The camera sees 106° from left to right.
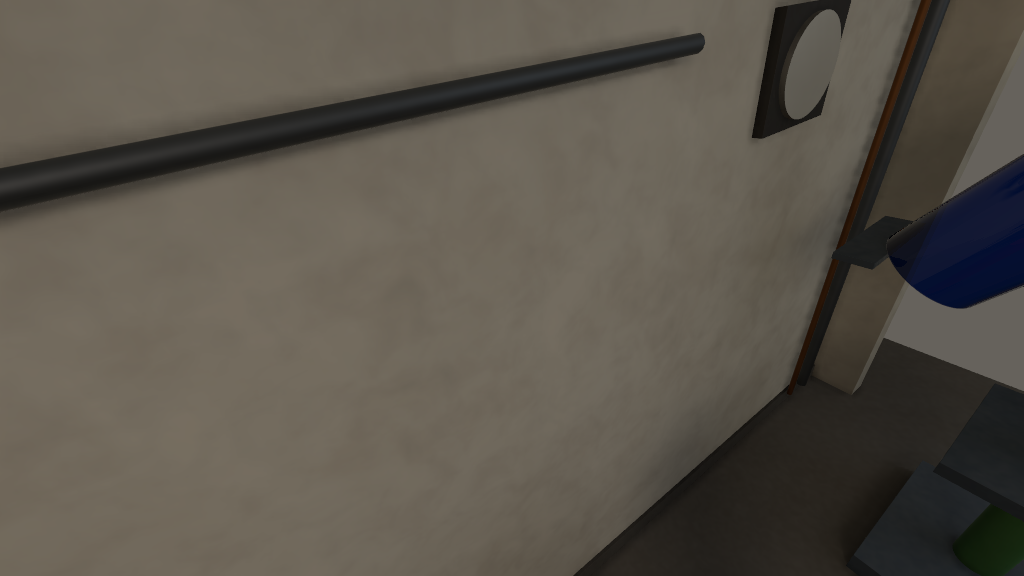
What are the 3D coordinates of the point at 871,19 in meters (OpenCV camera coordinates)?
(1.474, -1.101, 1.580)

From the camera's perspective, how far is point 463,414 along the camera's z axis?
118.7 cm

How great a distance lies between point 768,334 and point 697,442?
79.9 centimetres

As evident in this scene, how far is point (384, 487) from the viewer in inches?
44.38

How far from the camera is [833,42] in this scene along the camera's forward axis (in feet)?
4.54

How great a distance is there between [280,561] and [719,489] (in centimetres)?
259.1

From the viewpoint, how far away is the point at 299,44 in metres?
0.64

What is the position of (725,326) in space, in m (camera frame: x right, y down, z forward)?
(1.094, 0.197, 1.974)

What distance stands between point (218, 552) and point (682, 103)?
172.6cm

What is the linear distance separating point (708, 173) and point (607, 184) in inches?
19.82

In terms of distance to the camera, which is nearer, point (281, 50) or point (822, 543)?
point (281, 50)

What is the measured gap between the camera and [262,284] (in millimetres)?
746

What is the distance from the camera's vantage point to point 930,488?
7.471ft

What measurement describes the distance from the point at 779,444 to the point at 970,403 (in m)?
1.47

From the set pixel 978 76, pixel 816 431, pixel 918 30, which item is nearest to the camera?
pixel 918 30

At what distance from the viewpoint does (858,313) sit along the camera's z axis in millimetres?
2758

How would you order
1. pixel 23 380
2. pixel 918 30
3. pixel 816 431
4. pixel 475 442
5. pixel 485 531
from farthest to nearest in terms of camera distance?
pixel 816 431 > pixel 918 30 > pixel 485 531 > pixel 475 442 > pixel 23 380

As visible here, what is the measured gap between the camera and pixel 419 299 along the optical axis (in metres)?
0.95

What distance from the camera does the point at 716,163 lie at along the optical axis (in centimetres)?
138.9

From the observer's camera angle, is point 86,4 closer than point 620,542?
Yes

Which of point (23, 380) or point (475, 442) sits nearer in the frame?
point (23, 380)

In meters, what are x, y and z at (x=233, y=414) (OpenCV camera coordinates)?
(-0.587, 0.267, 0.812)

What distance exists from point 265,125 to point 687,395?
6.988 feet
